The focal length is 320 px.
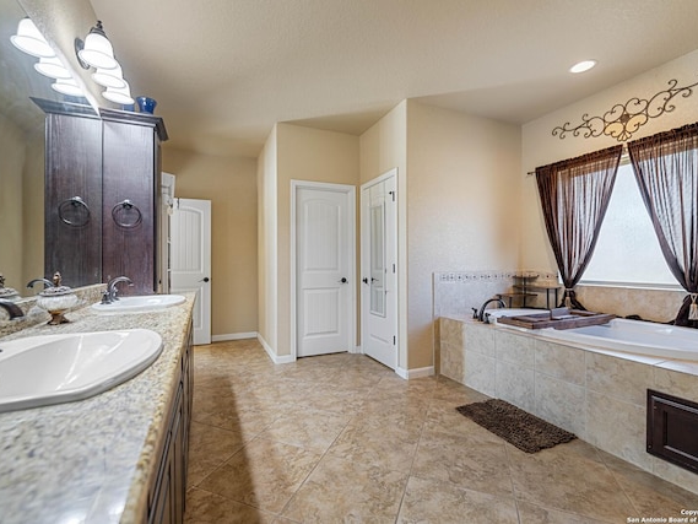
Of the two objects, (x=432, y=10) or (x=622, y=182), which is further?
(x=622, y=182)

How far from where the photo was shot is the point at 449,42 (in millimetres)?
2170

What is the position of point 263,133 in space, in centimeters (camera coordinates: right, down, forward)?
(-101, -150, 369)

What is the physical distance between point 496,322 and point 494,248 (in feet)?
3.42

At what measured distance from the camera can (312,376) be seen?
9.83ft

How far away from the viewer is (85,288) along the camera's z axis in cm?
176

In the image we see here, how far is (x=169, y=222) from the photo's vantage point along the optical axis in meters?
3.81

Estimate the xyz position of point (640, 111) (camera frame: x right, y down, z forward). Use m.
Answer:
(2.34, -1.21, 2.64)

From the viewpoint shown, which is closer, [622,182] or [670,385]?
[670,385]

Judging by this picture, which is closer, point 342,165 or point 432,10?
point 432,10

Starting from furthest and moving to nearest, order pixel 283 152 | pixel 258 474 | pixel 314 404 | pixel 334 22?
pixel 283 152 > pixel 314 404 > pixel 334 22 > pixel 258 474

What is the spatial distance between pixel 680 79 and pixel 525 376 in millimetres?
2457

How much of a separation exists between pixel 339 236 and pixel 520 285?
2.07 m

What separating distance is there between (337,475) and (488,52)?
284 centimetres

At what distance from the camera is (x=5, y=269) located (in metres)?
1.08

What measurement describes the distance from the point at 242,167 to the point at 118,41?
249 centimetres

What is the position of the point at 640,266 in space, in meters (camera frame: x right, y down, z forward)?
(2.41, 0.04, 2.72)

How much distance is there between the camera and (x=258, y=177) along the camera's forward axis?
4.51 m

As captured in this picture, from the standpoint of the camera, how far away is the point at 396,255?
3080 mm

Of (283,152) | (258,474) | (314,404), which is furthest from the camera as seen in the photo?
(283,152)

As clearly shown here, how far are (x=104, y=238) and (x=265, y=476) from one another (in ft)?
5.85

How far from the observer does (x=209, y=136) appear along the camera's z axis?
148 inches

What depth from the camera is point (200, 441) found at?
1903 millimetres
